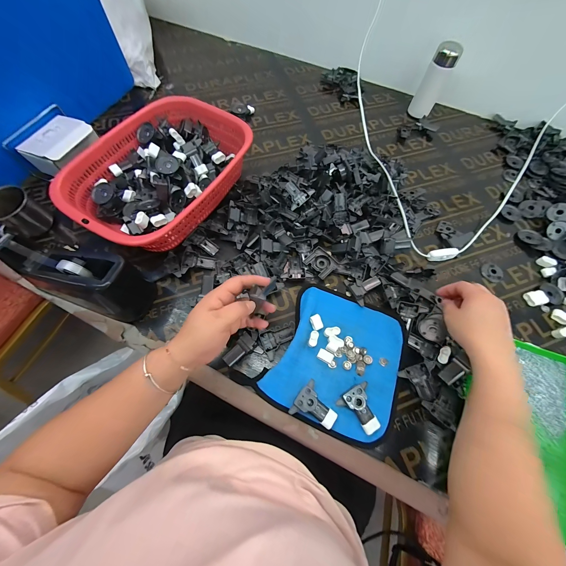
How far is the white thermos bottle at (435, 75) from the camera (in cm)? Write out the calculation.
Endpoints: (455, 41), (414, 119)
True size ≈ 22.1 cm
Apparent size = sqrt((455 - 414)^2 + (119 - 41)^2) = 88 px
Focal length ≈ 240 px
Depth = focal length * true size / apparent size = 240 * 22.1 / 88 = 60.3 cm
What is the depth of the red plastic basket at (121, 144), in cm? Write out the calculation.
Endpoints: (93, 233), (219, 109)
True size ≈ 35.3 cm
Apparent size = sqrt((219 - 93)^2 + (233 - 109)^2) = 177 px
Depth = focal length * true size / apparent size = 240 * 35.3 / 177 = 47.9 cm
